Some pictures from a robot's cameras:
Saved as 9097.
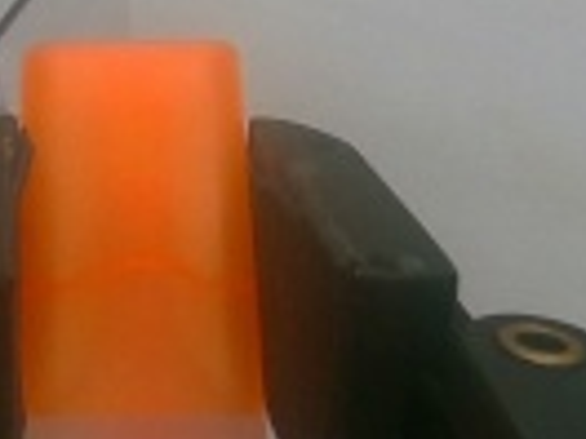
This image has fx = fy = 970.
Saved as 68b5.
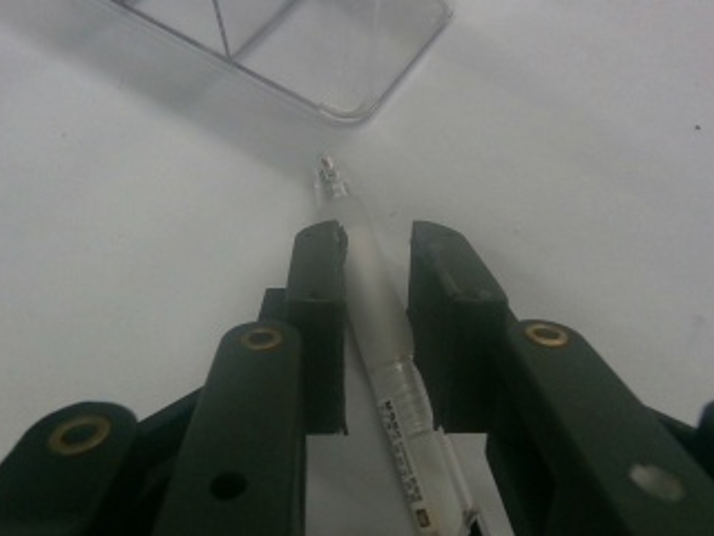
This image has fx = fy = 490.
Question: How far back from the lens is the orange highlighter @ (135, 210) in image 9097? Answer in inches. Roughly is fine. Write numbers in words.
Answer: Four inches

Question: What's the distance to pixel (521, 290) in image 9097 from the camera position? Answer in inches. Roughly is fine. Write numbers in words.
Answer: Nine inches

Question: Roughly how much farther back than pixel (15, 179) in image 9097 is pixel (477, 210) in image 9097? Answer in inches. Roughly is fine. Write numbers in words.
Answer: Six inches

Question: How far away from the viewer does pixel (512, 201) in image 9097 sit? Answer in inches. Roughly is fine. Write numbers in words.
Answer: Ten inches

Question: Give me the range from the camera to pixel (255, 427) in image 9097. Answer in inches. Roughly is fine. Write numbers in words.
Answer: Four inches

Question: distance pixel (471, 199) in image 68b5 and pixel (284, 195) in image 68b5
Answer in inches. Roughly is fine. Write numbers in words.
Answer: Two inches

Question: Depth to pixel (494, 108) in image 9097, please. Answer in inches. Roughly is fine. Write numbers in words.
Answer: Ten inches

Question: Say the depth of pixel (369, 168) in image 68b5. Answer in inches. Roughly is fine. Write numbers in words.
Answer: Five inches

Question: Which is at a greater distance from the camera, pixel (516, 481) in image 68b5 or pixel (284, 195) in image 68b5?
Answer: Pixel (284, 195) in image 68b5

